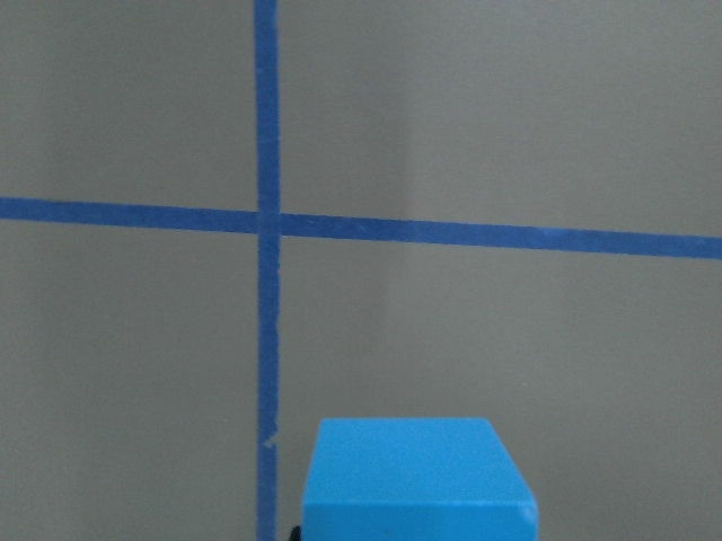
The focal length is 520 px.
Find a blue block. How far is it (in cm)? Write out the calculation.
Pixel: (389, 479)
Edge pixels: (307, 479), (522, 479)
Size in the image = 522 - 307 = 215 px
Actual size: about 5.1 cm
Distance = focal length * actual size / size in the image = 520 * 5.1 / 215 = 12.3 cm
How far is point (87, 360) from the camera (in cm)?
24.6
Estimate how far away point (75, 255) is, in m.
0.24
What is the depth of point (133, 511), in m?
0.26
